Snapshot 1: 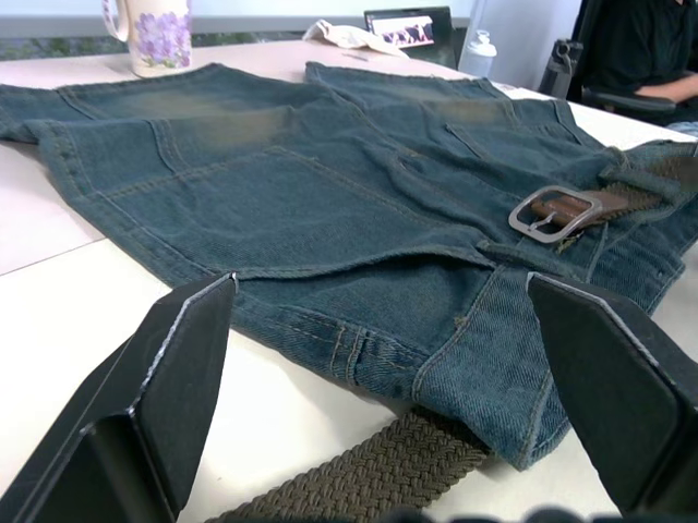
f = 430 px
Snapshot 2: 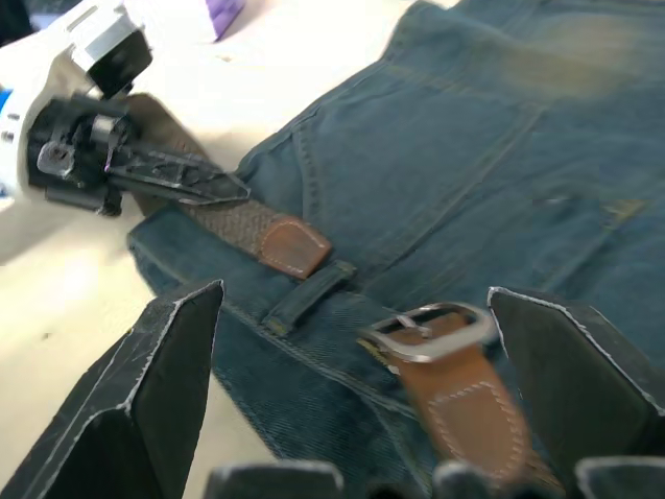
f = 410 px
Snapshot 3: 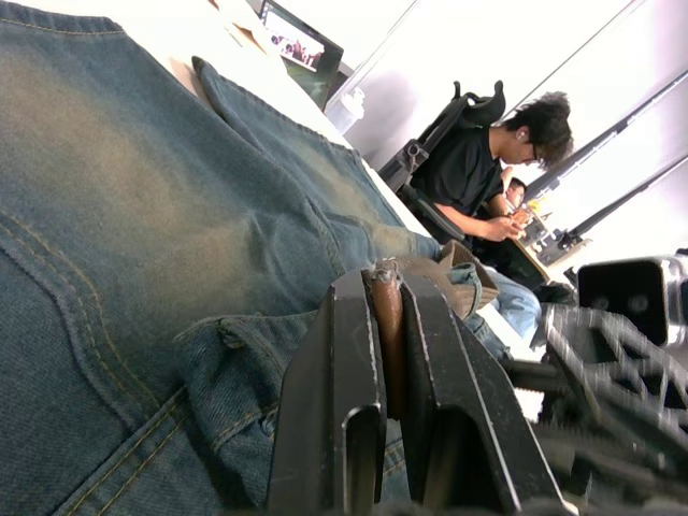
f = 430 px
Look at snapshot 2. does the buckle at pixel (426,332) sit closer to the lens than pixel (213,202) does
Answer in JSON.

{"value": true}

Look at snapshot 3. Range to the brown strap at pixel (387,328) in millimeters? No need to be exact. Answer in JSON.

{"value_mm": 78}

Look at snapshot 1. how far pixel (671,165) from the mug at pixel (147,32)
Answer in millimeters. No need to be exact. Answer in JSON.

{"value_mm": 477}

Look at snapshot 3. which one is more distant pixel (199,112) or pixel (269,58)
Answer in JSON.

{"value": "pixel (269,58)"}

